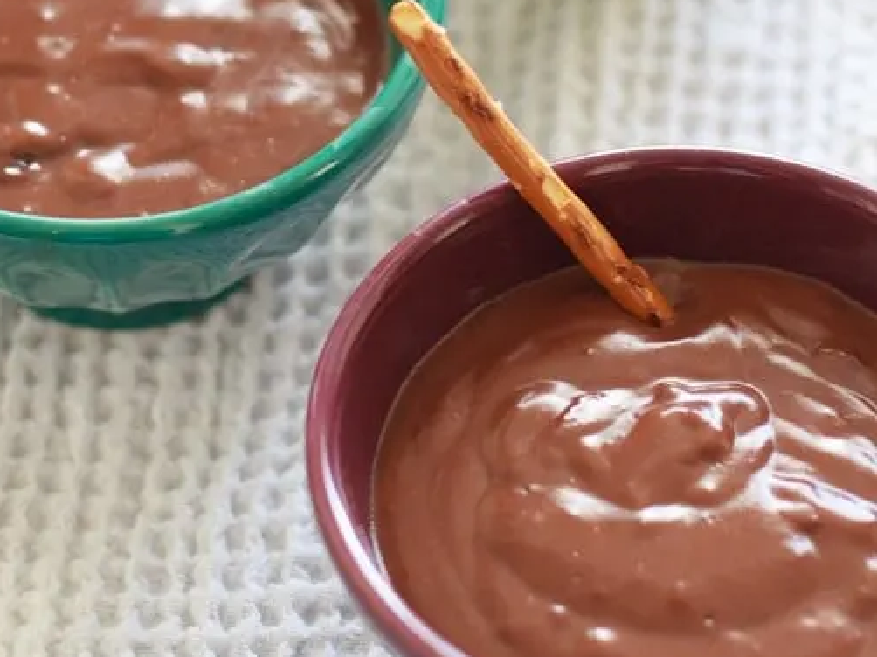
Input: What's the range from the camera to the pretzel stick at pixel (526, 165) (inches)?
Output: 15.6
